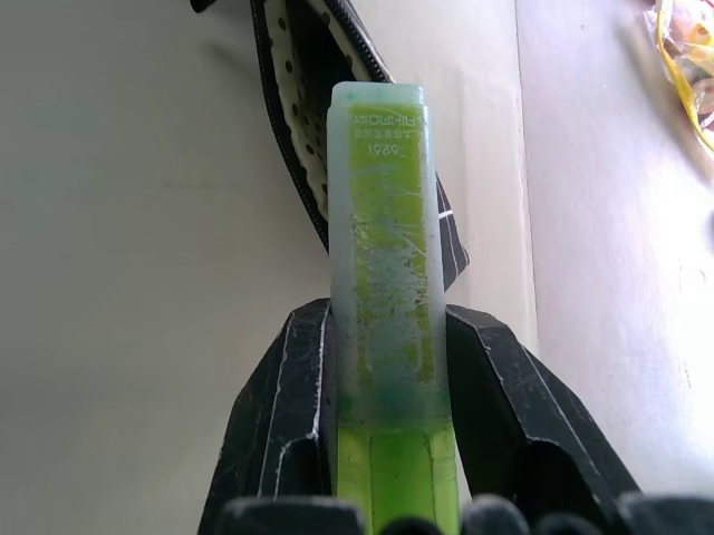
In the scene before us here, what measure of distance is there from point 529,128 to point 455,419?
0.890ft

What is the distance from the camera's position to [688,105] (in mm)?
396

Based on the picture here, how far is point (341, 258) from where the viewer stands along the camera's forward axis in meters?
0.093

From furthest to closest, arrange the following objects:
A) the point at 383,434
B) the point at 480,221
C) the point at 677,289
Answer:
the point at 677,289 → the point at 480,221 → the point at 383,434

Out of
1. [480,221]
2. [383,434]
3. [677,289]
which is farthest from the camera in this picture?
[677,289]

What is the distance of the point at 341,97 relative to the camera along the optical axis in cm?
10.0

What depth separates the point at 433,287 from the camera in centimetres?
9.1

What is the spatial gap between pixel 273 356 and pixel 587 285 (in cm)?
29.4

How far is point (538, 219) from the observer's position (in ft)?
0.960

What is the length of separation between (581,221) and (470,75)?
0.131m

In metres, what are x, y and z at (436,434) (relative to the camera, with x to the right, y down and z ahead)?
(0.016, 0.032, 0.084)

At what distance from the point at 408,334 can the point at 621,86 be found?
0.390 m

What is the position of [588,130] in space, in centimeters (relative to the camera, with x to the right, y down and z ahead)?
(18.1, -10.4, 33.5)

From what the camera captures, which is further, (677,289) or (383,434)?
(677,289)

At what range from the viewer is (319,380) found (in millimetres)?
66

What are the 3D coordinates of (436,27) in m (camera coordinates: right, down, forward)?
(0.053, -0.150, 0.274)

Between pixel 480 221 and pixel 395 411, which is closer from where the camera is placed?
pixel 395 411

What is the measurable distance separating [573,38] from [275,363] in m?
0.388

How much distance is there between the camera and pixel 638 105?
37.4 cm

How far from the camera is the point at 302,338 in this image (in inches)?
3.03

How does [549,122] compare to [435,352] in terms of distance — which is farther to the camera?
[549,122]

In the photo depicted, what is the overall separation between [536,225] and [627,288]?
4.01 inches

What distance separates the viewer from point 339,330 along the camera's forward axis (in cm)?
8.9
